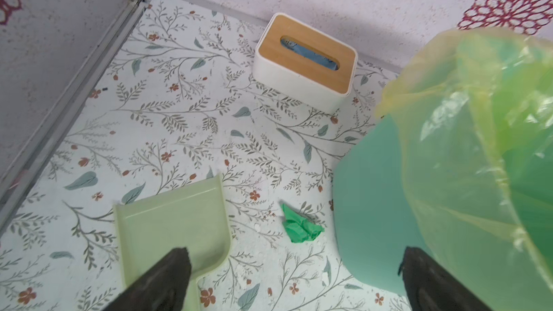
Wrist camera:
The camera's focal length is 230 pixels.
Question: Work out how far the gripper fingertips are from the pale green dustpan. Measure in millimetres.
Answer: 269 millimetres

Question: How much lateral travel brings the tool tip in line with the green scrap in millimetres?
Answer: 13 millimetres right

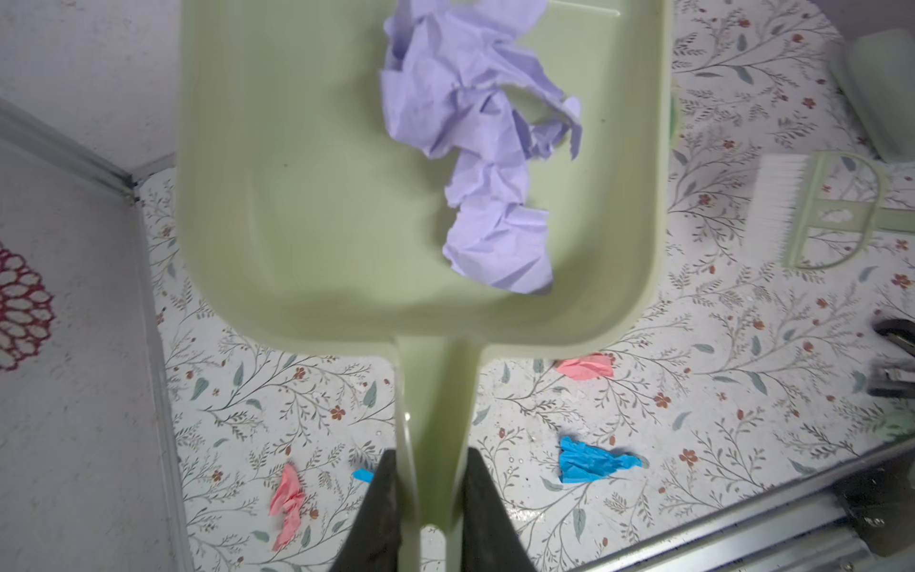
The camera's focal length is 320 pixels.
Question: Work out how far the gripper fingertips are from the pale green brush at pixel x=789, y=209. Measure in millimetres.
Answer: 446 millimetres

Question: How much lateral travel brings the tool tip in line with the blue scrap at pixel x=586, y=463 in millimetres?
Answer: 193 millimetres right

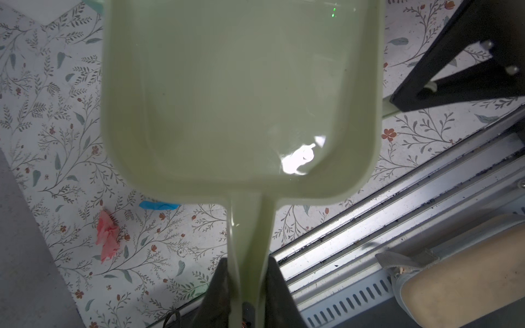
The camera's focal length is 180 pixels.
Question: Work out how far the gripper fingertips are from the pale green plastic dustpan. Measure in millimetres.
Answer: 88 millimetres

